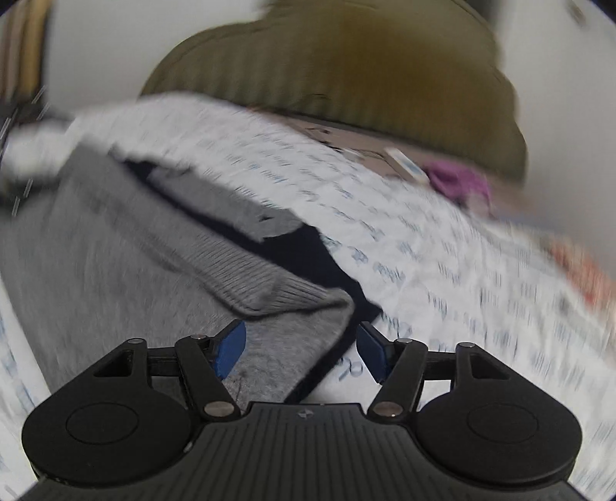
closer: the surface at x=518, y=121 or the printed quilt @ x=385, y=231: The printed quilt @ x=385, y=231
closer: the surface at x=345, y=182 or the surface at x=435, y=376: The surface at x=435, y=376
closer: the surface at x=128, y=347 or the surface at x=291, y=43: The surface at x=128, y=347
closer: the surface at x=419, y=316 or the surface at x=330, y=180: The surface at x=419, y=316
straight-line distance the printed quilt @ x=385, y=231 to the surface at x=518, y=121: 156.8 centimetres
